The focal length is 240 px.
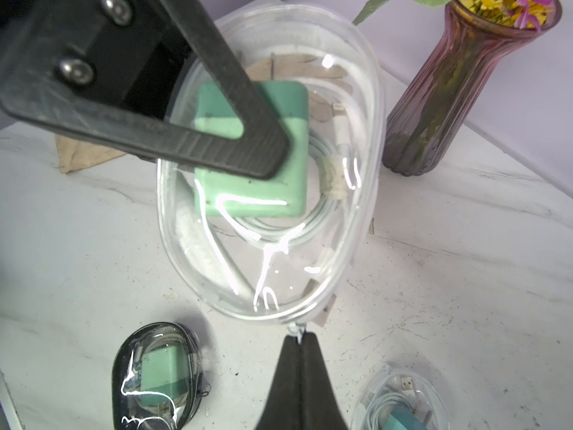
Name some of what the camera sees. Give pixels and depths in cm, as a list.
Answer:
- table (498, 260): 32.9 cm
- charger (252, 186): 8.6 cm
- vase (454, 92): 25.9 cm

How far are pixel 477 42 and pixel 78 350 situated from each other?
1.684ft

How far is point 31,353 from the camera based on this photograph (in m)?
0.294

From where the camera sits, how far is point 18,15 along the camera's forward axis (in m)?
0.068

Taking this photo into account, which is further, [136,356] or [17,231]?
[17,231]

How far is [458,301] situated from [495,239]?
0.111 m

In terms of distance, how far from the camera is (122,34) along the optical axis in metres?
0.077

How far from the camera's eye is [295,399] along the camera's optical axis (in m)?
0.065

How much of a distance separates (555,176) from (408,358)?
0.396 meters

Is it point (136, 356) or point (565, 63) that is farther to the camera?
point (565, 63)

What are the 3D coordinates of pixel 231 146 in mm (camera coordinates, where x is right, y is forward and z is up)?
(-18, 79, 21)

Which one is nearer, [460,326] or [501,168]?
[460,326]

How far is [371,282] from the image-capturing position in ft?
1.046

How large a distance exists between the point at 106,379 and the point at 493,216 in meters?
0.549

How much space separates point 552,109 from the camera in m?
0.343

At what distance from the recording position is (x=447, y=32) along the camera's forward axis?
8.85 inches

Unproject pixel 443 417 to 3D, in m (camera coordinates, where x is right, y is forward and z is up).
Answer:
(0.171, 0.257, -0.204)

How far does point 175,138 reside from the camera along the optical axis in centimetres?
7.8
